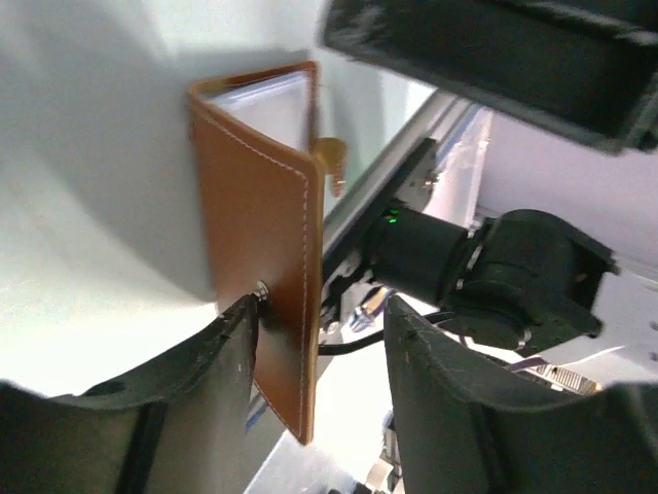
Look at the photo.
The z-distance from the camera to the spot at [422, 358] is 91 millimeters.
The 3D distance between the spot at [417, 244] and the spot at [308, 222] comes to 203 millimeters.
The distance from the camera to the spot at [308, 222] is 115 millimeters.
From the lens, the spot at [189, 159] is about 165 millimeters away.
